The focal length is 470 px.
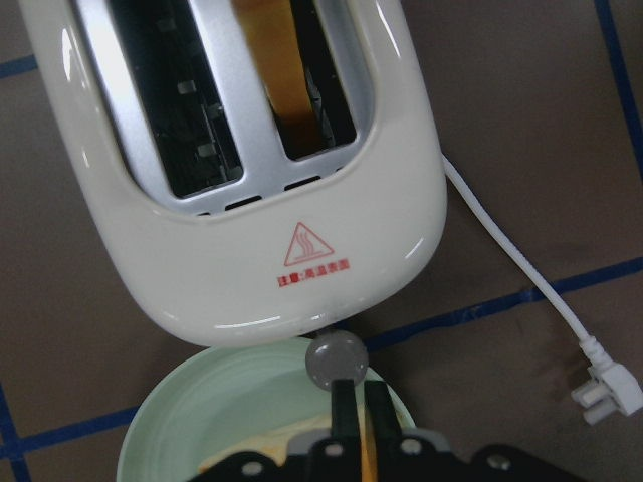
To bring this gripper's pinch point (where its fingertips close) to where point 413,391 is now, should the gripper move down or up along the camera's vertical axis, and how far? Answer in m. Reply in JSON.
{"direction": "down", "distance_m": 0.045}

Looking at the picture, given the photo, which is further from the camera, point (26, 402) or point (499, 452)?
point (26, 402)

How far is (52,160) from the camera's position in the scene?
1.022 feet

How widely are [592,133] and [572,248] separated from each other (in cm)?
8.1

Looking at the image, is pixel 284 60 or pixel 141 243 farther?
pixel 141 243

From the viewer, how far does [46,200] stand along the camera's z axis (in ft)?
1.022

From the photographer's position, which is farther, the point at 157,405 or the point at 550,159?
the point at 550,159

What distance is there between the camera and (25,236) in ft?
1.022

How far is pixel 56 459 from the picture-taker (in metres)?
0.313

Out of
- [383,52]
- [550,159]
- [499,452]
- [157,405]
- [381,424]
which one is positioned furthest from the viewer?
[550,159]

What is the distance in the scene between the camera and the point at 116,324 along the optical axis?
0.314 metres

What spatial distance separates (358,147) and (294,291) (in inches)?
2.14

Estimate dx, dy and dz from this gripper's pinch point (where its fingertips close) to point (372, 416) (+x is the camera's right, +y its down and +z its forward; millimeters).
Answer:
(2, -7, -25)

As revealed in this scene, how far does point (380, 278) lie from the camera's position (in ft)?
0.530

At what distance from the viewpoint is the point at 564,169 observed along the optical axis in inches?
12.61

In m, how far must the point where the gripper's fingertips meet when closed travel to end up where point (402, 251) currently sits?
0.056

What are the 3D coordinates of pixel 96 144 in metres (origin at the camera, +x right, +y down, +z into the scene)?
(-0.077, -0.033, 0.159)

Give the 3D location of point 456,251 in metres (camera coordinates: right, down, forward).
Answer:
(0.091, 0.007, 0.319)

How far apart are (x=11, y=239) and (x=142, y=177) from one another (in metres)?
0.210

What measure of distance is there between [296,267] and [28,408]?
10.41 inches

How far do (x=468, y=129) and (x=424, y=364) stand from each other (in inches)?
6.43

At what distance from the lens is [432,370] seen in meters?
0.319

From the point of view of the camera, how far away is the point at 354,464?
0.108m

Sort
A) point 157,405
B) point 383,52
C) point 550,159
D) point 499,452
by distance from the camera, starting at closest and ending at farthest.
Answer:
1. point 499,452
2. point 383,52
3. point 157,405
4. point 550,159

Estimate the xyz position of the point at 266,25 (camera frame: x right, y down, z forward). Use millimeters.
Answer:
(-15, -57, 123)

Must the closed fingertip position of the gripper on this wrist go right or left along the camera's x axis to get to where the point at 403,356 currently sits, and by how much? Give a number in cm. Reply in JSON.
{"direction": "right", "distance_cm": 4.3}

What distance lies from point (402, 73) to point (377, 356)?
0.687 ft
